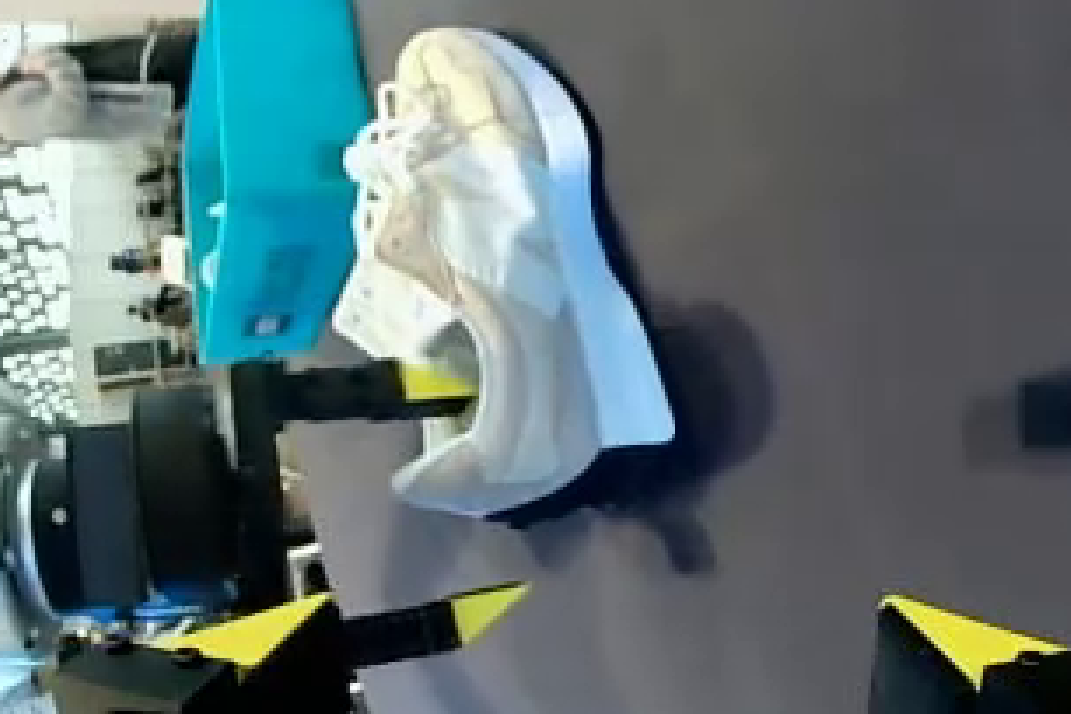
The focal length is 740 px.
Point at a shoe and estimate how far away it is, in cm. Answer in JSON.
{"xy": [495, 271], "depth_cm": 31.5}
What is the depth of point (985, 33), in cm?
19.8
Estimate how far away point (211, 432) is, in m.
0.221
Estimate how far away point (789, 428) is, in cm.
28.7
